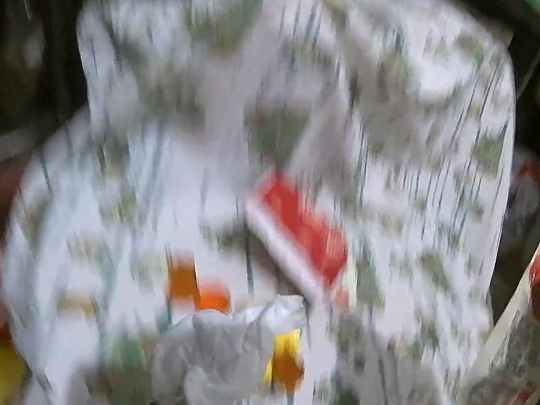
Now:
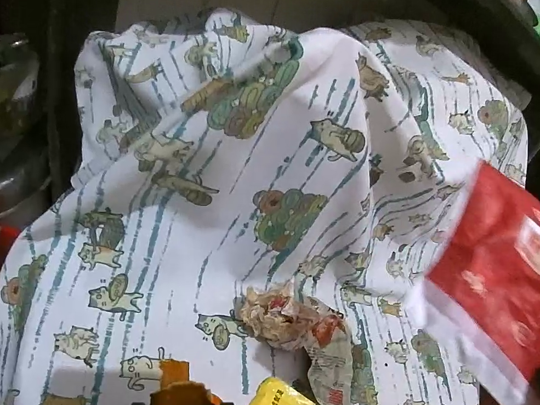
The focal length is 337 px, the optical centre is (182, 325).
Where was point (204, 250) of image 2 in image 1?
[203, 165]
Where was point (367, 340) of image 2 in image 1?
[370, 258]
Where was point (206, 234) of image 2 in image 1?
[203, 152]
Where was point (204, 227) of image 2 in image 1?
[201, 145]
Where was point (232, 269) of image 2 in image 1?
[231, 181]
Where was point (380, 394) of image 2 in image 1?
[386, 304]
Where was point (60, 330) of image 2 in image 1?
[74, 242]
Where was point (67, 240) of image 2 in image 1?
[78, 164]
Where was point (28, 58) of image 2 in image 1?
[34, 27]
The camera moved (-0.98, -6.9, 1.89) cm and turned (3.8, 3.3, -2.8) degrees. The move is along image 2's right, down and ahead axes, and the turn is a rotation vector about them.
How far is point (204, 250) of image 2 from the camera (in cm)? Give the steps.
Match in image 1: (203, 165)
Lens distortion: too large to triangulate
Estimated depth ~ 32.2 cm
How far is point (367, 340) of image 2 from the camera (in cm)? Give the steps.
Match in image 1: (370, 258)
Lens distortion: too large to triangulate
Estimated depth ~ 35.6 cm
